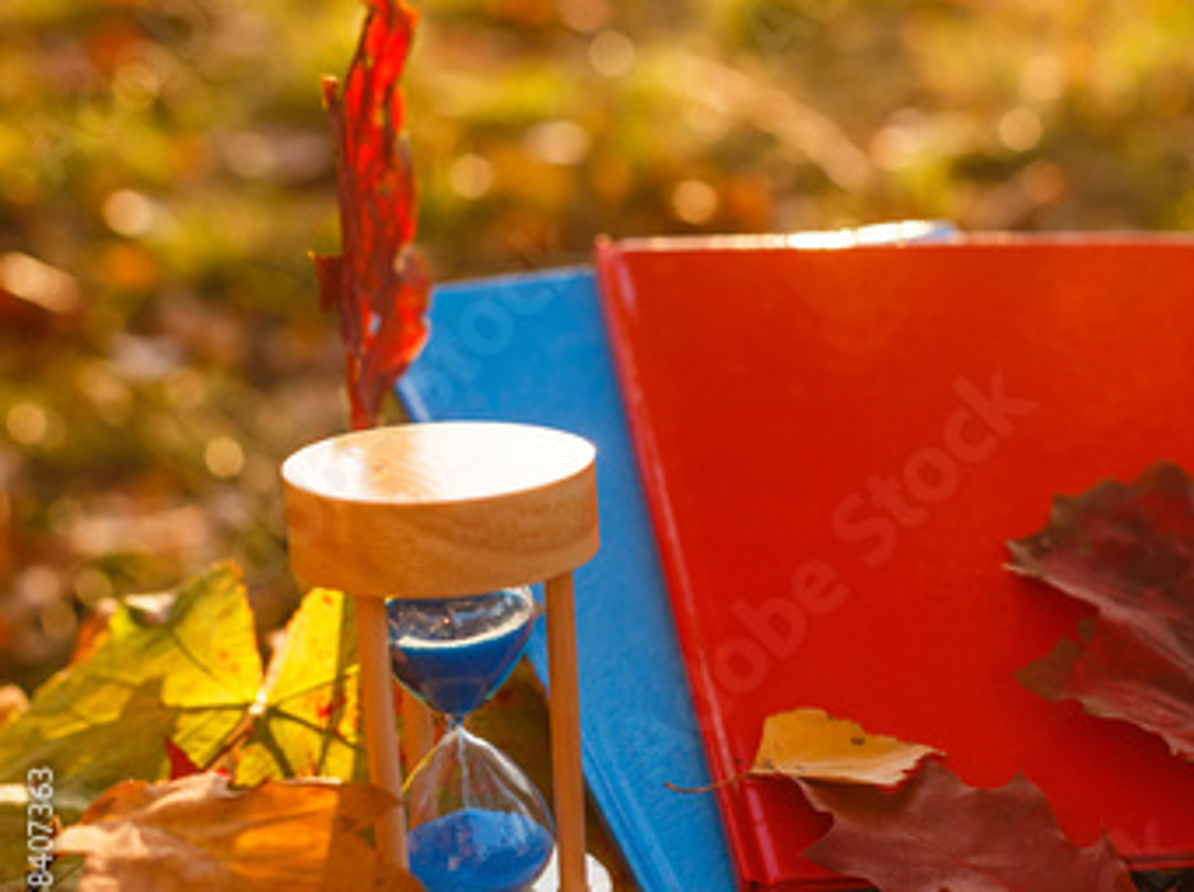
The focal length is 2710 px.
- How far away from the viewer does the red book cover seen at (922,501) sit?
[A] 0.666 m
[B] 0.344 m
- A
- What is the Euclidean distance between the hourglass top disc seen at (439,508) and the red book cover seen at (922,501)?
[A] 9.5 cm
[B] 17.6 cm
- B
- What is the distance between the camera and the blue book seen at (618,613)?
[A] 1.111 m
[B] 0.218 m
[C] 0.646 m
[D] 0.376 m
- C
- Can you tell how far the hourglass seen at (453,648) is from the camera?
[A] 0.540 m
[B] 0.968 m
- A
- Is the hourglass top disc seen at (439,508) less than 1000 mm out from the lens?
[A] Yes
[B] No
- A
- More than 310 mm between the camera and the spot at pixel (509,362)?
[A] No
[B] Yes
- B
